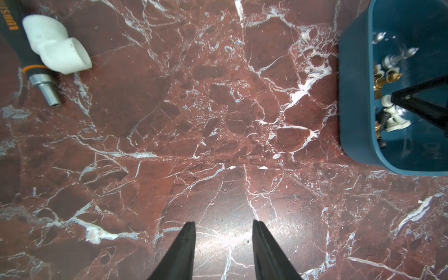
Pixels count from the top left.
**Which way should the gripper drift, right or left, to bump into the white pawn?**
right

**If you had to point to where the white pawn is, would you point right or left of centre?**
right

